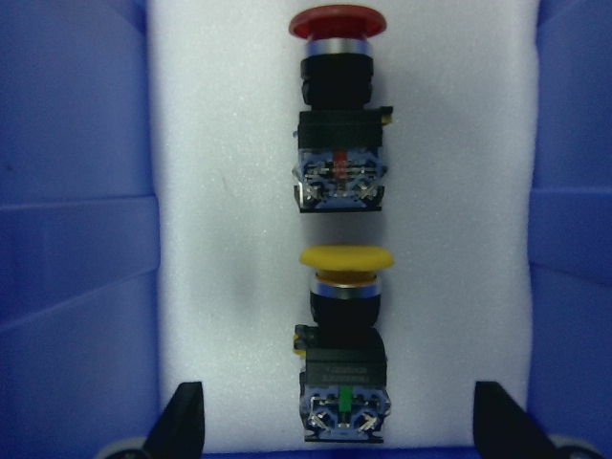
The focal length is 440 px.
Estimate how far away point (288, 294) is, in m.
0.20
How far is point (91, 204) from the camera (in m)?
0.15
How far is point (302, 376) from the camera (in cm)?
18.2
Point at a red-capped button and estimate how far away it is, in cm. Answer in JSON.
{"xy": [330, 21], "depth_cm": 16.3}
